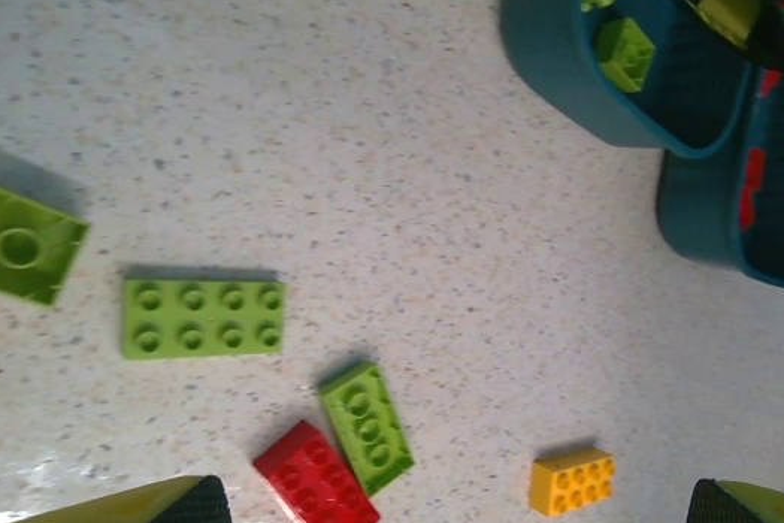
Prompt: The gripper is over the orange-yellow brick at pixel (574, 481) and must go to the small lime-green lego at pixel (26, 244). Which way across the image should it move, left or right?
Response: Left.

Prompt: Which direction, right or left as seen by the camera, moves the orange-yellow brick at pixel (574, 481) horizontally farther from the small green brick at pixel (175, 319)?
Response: Right.

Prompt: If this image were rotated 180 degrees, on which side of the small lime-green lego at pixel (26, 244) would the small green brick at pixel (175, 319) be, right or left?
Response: Left.

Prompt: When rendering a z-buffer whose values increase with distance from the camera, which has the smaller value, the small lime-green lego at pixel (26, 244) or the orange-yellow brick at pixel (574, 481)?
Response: The small lime-green lego.

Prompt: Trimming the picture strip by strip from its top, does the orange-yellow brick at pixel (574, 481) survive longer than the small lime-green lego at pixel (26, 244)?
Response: Yes.

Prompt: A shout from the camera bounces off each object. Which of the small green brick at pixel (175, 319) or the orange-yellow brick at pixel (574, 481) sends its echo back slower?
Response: The orange-yellow brick.

